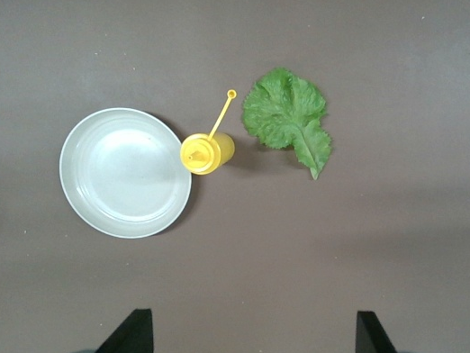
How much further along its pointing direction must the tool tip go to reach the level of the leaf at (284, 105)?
36.9 cm in the pointing direction.
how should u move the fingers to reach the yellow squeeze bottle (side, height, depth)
Should be 7.2 cm left, 7.7 cm up and 24.1 cm forward.
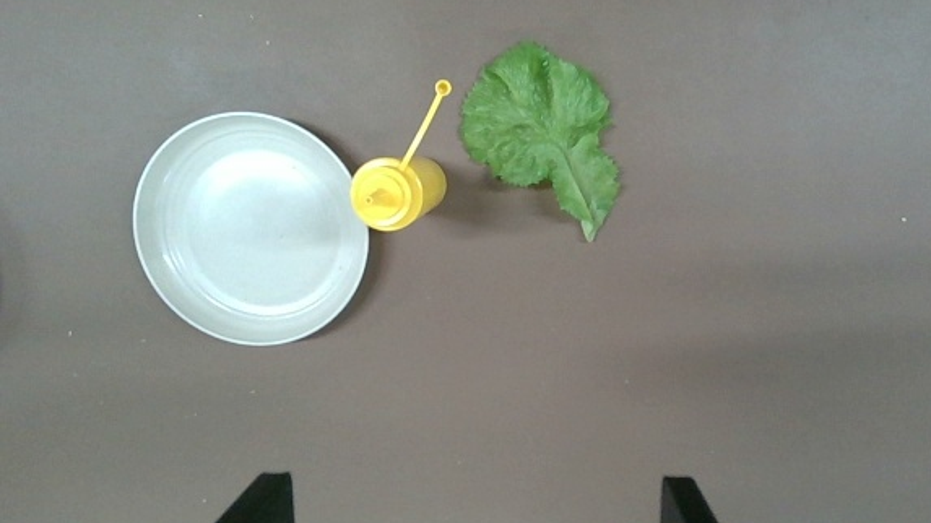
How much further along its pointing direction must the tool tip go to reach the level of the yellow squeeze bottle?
24.7 cm in the pointing direction.
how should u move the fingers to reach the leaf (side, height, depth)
Should be 2.5 cm right, 14.3 cm up and 37.2 cm forward.
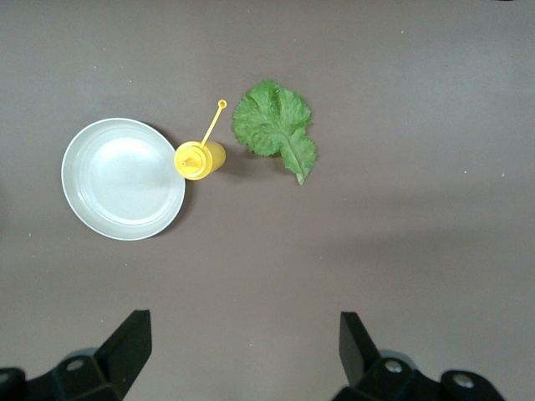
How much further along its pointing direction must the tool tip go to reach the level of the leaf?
36.2 cm in the pointing direction.
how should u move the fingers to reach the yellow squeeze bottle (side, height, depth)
Should be 7.3 cm left, 8.4 cm up and 23.6 cm forward.
